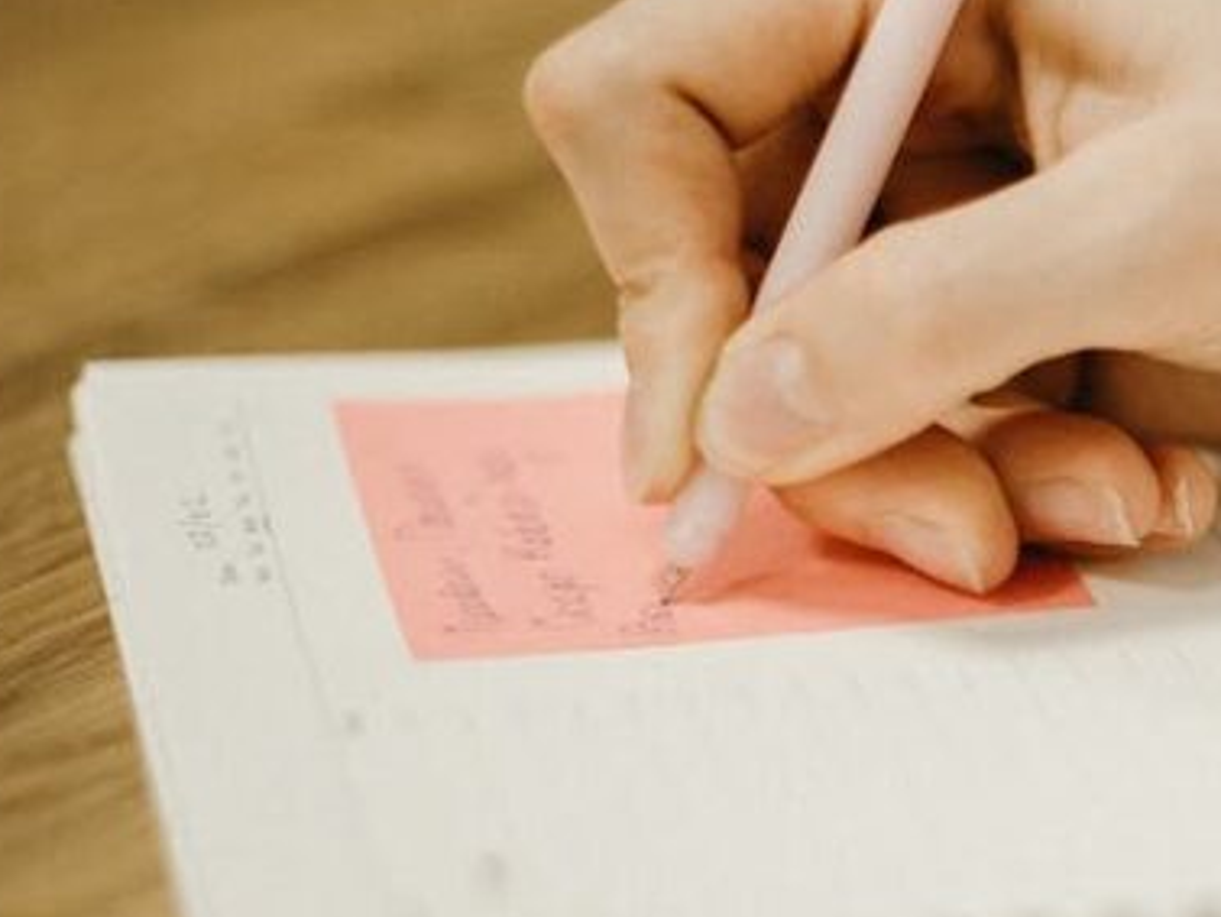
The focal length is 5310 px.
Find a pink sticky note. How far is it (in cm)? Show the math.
Pixel: (591, 549)
Edges: (357, 490), (1086, 604)
Span in the image = sqrt((1086 - 357)**2 + (604 - 490)**2) = 738 px
Real span ~ 7.1 cm
Distance from the camera = focal length * real span / span in the image = 5310 * 7.1 / 738 = 51.1 cm
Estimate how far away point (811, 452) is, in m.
0.497
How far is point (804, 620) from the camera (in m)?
0.500
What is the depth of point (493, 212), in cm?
60.4
